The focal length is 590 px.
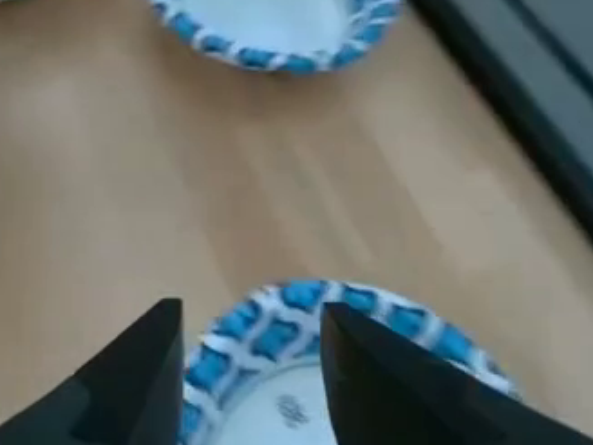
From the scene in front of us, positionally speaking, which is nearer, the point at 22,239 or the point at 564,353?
the point at 22,239

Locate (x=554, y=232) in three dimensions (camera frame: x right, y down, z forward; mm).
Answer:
(167, 7, 418)

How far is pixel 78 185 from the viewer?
13.69 inches

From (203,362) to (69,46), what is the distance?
0.852 feet

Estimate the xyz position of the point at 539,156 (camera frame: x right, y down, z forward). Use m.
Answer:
(0.166, -0.046, 0.440)

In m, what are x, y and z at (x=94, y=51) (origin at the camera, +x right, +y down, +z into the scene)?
(-0.144, -0.122, 0.402)

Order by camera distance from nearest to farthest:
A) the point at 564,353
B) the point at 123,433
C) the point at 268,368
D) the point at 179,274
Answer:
the point at 123,433 → the point at 268,368 → the point at 179,274 → the point at 564,353

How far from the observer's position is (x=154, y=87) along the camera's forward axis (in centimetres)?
40.0

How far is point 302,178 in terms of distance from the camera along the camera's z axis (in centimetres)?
39.1

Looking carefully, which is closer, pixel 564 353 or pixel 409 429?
pixel 409 429

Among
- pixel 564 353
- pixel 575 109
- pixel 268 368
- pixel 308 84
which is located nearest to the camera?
pixel 268 368

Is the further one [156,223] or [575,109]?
[575,109]

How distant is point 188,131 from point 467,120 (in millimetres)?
204

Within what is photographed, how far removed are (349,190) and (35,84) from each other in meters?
0.224

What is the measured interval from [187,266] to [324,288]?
0.086 metres

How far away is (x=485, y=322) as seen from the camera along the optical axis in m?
0.371

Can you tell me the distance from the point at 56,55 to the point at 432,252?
0.943ft

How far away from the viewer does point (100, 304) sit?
315 mm

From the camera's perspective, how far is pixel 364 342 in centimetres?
8.9

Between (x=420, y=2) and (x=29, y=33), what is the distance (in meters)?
0.306

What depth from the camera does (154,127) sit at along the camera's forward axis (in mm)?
383

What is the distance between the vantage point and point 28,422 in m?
0.059

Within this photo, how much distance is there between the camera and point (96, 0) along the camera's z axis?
1.401 ft
